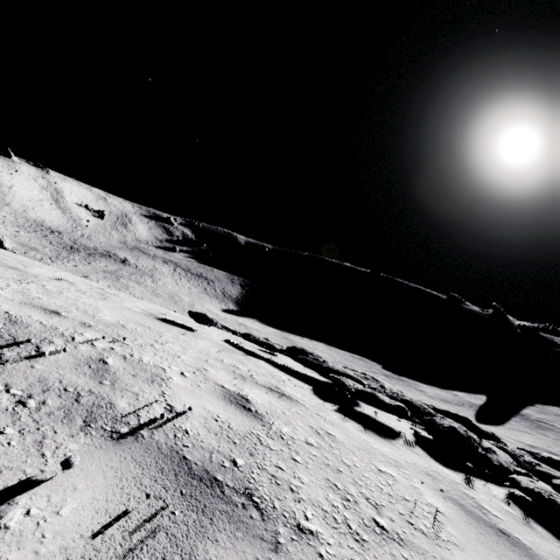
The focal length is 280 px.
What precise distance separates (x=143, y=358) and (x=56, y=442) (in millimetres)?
1325

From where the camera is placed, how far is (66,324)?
282 cm

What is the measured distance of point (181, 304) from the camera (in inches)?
1922

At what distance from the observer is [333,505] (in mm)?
1738

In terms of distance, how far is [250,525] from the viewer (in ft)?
4.49

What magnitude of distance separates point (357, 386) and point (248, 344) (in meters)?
3.69

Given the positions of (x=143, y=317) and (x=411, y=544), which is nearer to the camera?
(x=411, y=544)

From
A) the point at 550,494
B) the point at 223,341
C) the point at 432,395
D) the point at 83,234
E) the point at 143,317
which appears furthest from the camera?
the point at 83,234

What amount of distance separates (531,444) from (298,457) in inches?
1785

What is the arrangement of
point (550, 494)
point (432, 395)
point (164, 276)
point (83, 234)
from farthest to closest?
point (83, 234), point (164, 276), point (432, 395), point (550, 494)

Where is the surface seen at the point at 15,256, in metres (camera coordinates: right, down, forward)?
(-6.95, -0.61, 7.35)

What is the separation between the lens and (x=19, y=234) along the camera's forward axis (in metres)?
53.8

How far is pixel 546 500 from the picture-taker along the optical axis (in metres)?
3.08

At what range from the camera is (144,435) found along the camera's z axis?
5.53ft

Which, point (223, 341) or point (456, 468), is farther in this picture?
point (223, 341)

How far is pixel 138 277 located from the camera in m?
56.0

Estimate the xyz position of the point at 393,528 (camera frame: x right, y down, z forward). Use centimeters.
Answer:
(71, 156, 175)

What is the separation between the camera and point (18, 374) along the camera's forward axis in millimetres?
1767

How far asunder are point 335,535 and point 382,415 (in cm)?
446

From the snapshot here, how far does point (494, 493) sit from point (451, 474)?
0.53m

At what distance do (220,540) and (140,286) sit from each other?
54191 mm

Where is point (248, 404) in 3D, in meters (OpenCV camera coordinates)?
(-0.30, 1.20, 2.69)

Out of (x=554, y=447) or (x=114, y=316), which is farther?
(x=554, y=447)
